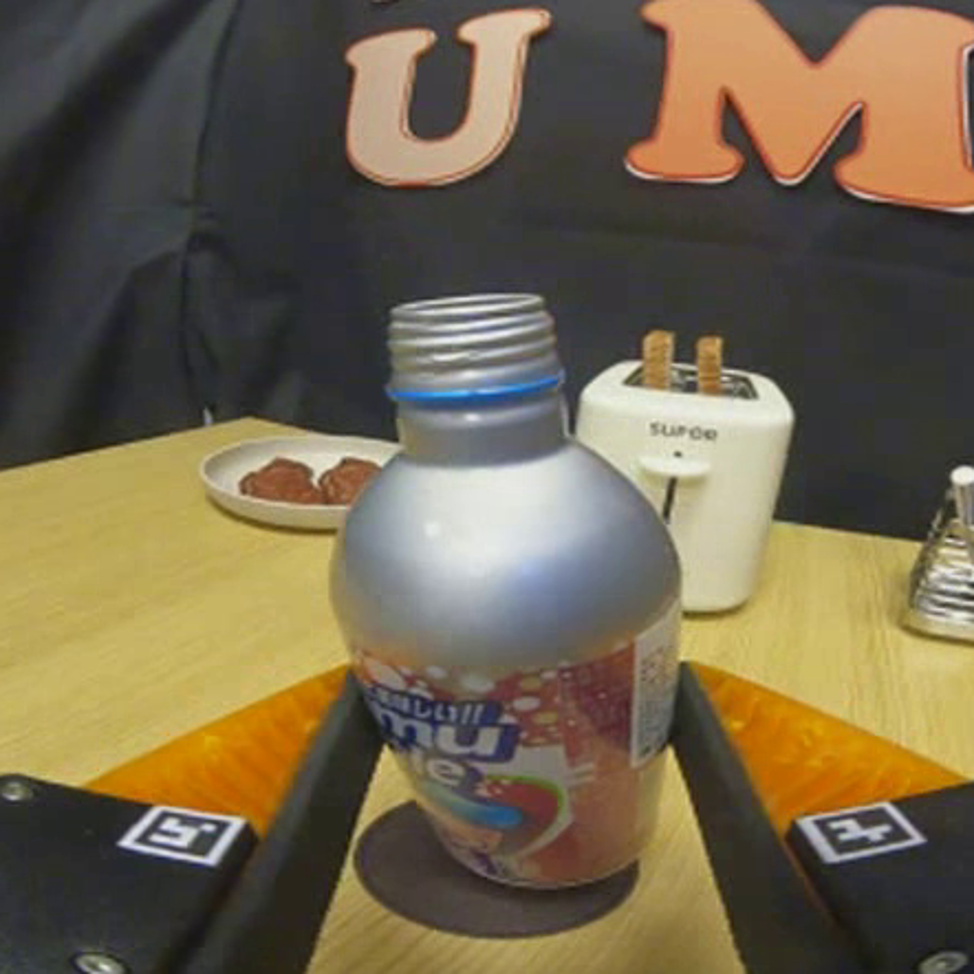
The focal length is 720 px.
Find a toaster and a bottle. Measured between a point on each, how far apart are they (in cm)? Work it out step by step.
Toaster: at (706, 477), depth ≈ 38.8 cm
Bottle: at (507, 602), depth ≈ 10.4 cm
Offset in the image plane ≈ 11.0 cm
Depth offset = 38.8 - 10.4 = 28.4 cm
Total distance = √(offset in the image plane² + depth offset²) = √(11.0² + 28.4²) = 30.5 cm
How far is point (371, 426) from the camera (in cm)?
89.0
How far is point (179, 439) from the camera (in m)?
0.735
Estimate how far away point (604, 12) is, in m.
0.643
